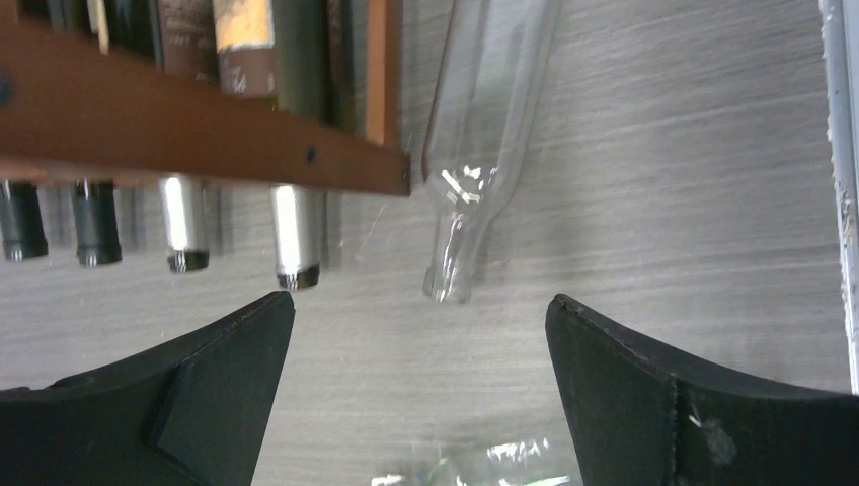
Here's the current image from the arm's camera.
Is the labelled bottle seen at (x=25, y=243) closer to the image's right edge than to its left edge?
no
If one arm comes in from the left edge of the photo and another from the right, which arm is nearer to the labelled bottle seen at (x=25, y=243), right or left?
left
